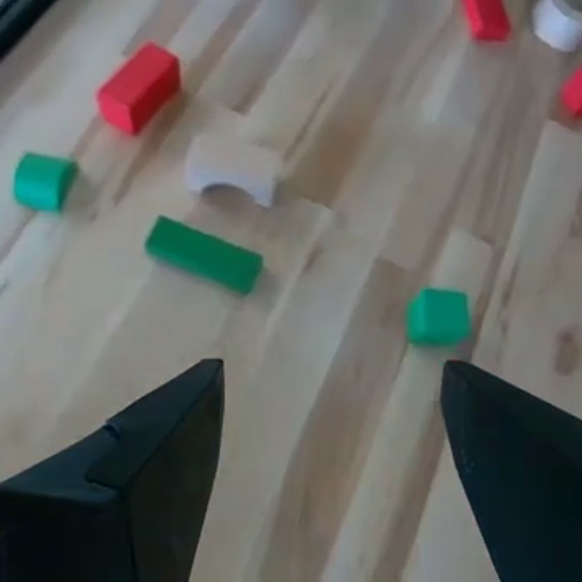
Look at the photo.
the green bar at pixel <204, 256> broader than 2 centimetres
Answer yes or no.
yes
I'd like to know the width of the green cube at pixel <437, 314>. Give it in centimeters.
4.0 centimetres
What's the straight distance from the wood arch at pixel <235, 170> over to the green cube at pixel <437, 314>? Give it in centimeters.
16.5 centimetres
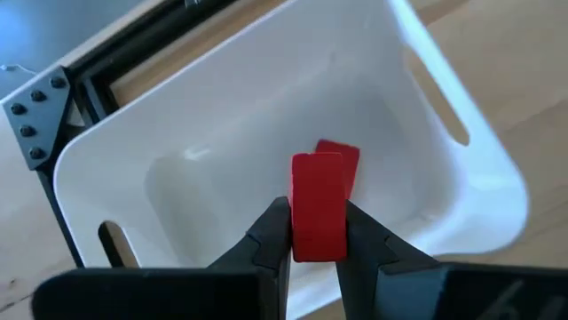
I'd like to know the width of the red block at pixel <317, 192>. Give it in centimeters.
1.5 centimetres
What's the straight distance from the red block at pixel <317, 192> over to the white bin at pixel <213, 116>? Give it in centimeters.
14.3 centimetres
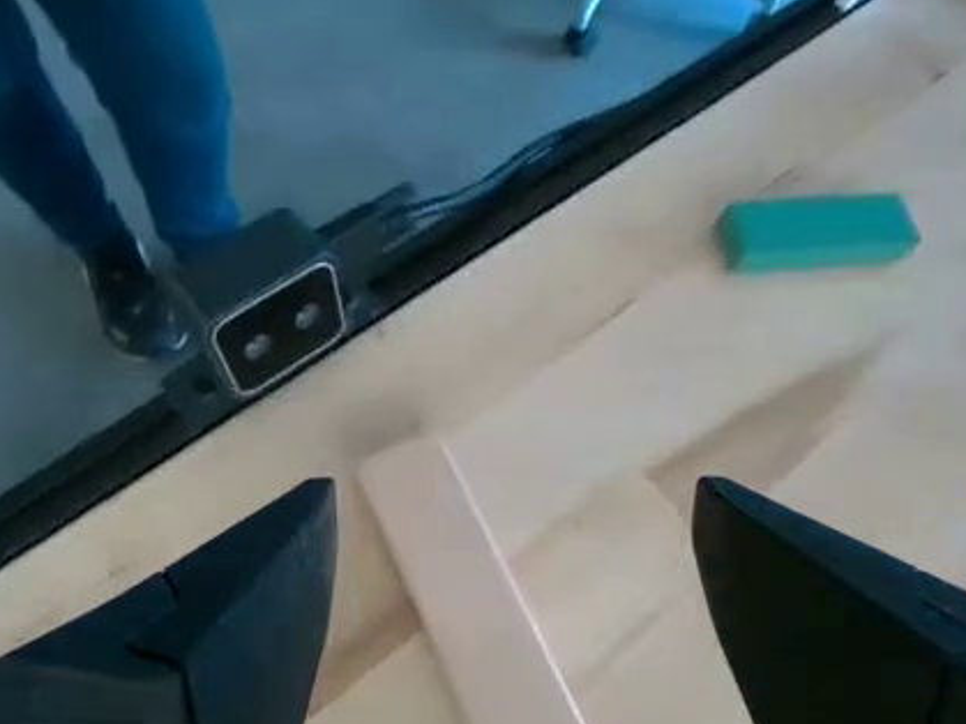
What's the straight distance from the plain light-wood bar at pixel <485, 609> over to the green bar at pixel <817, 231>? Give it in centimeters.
19.3 centimetres
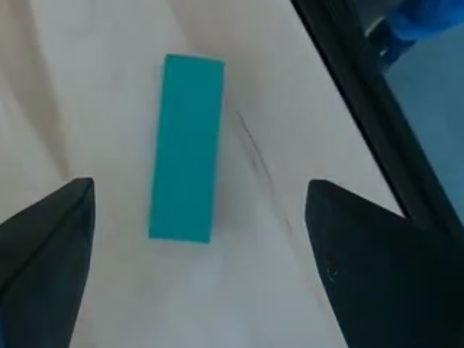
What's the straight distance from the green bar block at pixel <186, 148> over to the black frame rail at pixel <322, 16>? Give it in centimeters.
9.0 centimetres
